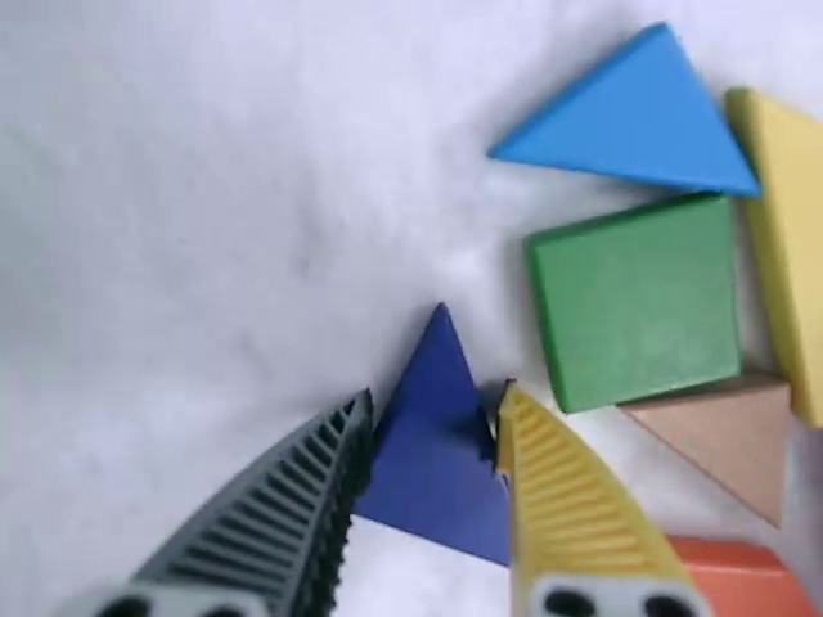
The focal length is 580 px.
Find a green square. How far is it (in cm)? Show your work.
Location: (633, 286)
Opposite edges: (539, 324), (733, 281)
Size in pixels = sqrt((733 - 539)**2 + (324 - 281)**2) = 199 px
Physical size ~ 3.4 cm
Distance from the camera = focal length * physical size / size in pixels = 580 * 3.4 / 199 = 9.9 cm
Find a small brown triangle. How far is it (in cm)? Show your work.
Location: (729, 429)
Opposite edges: (699, 467), (766, 378)
Size in pixels = sqrt((766 - 699)**2 + (467 - 378)**2) = 111 px
Physical size ~ 2.2 cm
Distance from the camera = focal length * physical size / size in pixels = 580 * 2.2 / 111 = 11.5 cm
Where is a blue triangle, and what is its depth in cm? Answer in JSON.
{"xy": [641, 121], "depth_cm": 9.4}
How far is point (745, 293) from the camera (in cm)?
11.3
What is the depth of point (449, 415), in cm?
11.3
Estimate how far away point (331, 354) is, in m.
0.117
